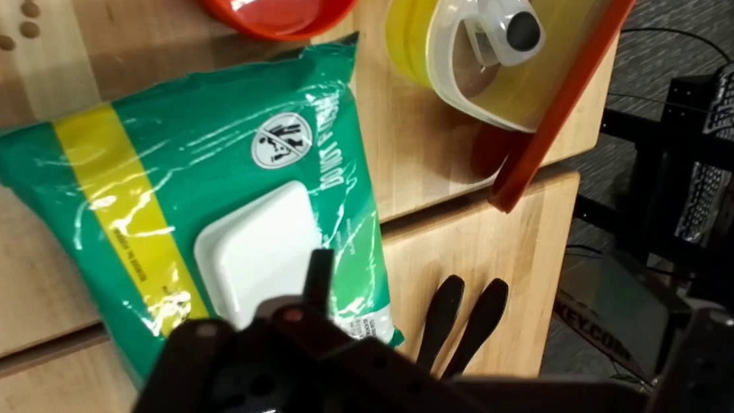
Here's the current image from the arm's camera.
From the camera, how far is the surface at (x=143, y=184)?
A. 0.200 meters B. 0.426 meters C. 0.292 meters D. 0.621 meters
A
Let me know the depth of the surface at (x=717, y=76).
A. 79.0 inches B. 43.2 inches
B
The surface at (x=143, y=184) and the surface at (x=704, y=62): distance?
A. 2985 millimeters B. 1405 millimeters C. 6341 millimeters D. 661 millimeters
A
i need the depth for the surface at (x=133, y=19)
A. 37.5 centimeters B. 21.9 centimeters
B
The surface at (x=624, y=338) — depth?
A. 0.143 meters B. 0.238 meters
A
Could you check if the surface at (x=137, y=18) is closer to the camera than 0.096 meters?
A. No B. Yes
A
